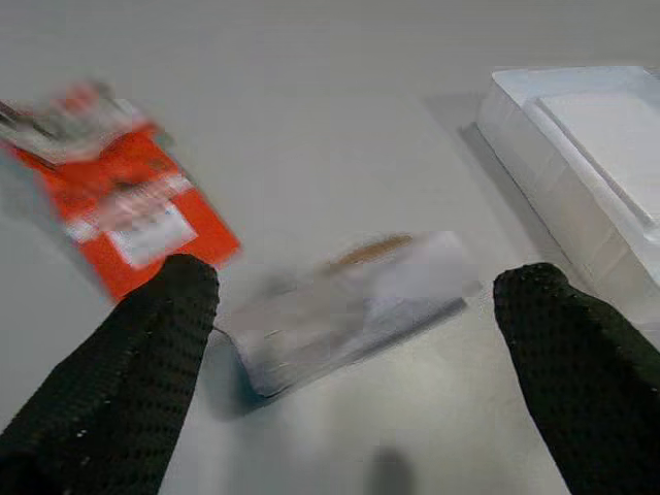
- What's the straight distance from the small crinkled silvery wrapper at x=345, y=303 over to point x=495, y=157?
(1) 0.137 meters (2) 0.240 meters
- 1
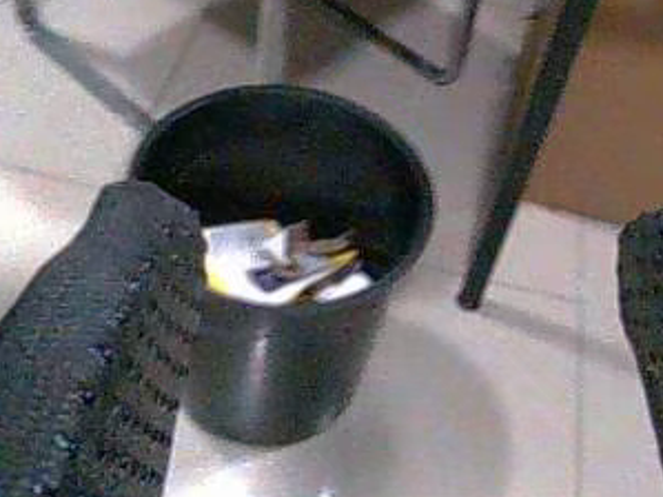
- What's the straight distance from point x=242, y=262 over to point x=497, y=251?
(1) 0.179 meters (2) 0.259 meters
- 2
